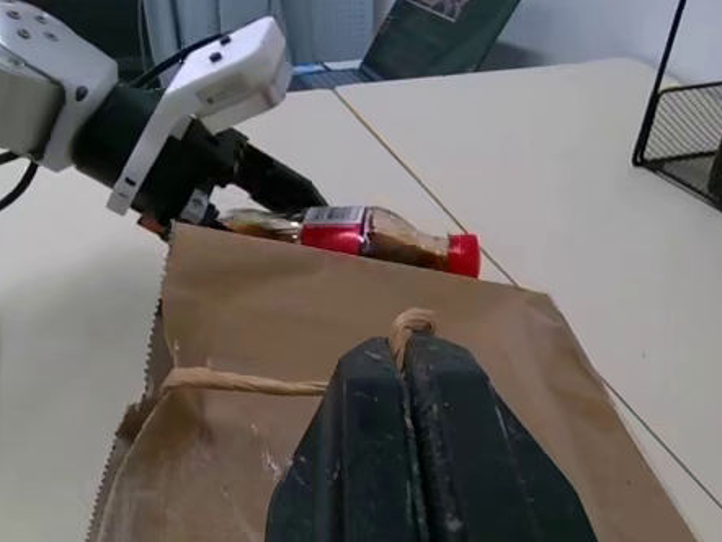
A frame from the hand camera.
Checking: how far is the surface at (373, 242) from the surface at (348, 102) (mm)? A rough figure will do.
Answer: 439 mm.
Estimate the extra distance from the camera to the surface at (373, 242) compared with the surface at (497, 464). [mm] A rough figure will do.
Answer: 217 mm.
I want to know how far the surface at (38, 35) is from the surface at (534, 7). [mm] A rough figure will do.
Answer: 899 mm.
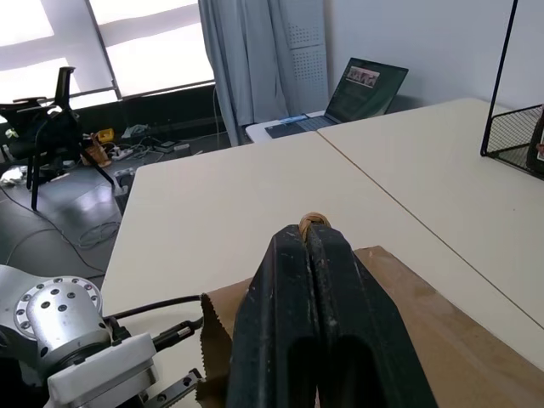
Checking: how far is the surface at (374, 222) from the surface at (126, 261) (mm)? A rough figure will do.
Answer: 321 mm.
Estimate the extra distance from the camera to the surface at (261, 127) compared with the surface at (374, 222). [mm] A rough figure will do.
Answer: 898 mm.
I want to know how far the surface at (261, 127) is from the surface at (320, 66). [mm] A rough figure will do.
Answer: 474 mm.
